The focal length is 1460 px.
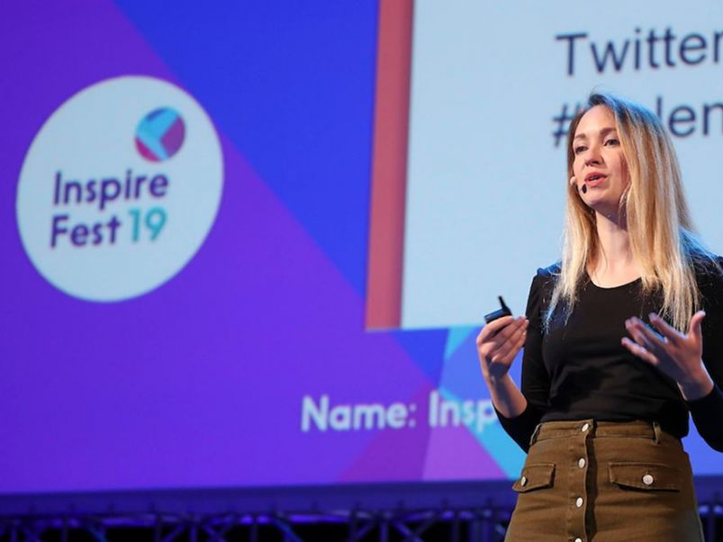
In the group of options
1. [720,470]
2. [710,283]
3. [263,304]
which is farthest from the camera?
[263,304]

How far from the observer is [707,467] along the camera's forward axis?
13.5ft

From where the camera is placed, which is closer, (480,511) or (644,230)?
(644,230)

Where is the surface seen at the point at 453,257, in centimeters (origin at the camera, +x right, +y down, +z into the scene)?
(29, -4, 458)

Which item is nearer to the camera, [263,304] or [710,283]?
[710,283]

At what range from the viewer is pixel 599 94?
89.9 inches

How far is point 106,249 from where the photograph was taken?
201 inches

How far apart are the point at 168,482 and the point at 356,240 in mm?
998

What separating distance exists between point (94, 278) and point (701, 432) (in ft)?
11.0

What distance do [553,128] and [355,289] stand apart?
31.9 inches

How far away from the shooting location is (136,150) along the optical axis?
5.20 metres

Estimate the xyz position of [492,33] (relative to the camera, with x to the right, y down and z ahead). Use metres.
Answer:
(0.43, -0.78, 4.76)

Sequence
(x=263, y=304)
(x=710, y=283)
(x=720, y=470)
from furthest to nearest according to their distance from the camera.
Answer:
(x=263, y=304) → (x=720, y=470) → (x=710, y=283)

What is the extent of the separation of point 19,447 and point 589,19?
240 centimetres

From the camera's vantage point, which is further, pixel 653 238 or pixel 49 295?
pixel 49 295

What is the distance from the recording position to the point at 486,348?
207cm

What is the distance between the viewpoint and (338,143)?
4851 mm

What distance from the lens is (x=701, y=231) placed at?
4.18 meters

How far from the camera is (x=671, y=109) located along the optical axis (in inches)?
174

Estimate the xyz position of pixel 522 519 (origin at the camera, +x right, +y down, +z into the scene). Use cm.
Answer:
(23, 36, 210)

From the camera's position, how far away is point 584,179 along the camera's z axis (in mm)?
2217

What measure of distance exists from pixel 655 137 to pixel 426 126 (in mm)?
2581

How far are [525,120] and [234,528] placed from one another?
1957 millimetres
